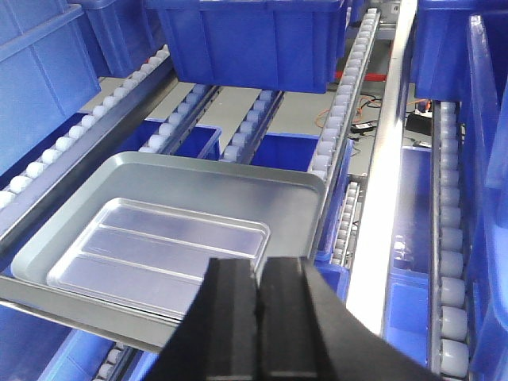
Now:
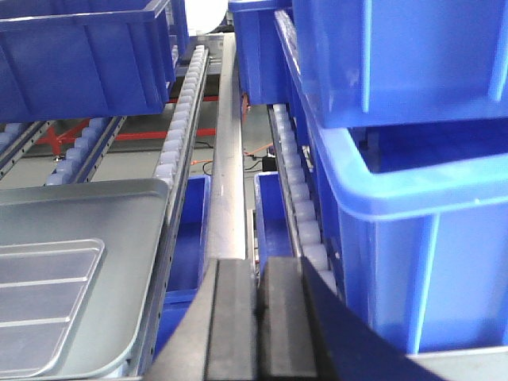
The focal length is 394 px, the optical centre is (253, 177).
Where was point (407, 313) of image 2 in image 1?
out of view
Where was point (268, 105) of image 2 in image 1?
[436, 100]
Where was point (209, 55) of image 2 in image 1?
[381, 20]
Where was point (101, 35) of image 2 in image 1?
[286, 20]
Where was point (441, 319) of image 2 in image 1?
out of view
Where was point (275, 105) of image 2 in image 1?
[443, 103]
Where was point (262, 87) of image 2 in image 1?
[434, 83]
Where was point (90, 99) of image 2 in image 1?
[264, 75]
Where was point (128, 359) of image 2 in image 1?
hidden
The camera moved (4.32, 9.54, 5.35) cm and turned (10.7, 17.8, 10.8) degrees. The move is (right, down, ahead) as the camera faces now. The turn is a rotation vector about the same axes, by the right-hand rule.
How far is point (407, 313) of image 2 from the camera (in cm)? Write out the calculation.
Same point in image 1: out of view, so can't triangulate
Depth by eye ≈ 24.5 cm
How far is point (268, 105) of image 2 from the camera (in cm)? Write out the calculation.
Same point in image 1: (436, 100)
Lens distortion: small
Corrected for the turn = (436, 100) rotated by (-10.7, -17.8, -10.8) degrees = (291, 159)
Shift in y = 159 - 105 = 54 px
Pixels from centre = 159 - 177 = -18 px
Depth = (focal length × move down - pixels from centre × move ahead) / shift = (394 × 9.54 - (-18) × 5.35) / 54 = (3758.76 - (-96.3)) / 54 = 3855.06 / 54 = 71.4 cm
